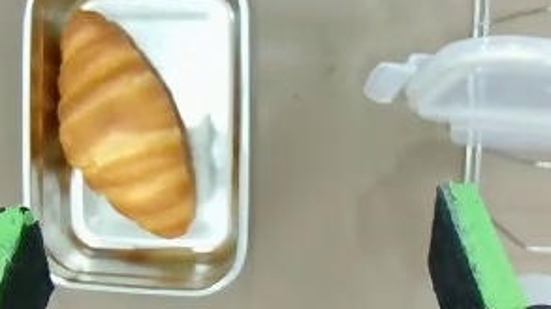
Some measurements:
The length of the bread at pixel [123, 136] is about 0.144 metres.
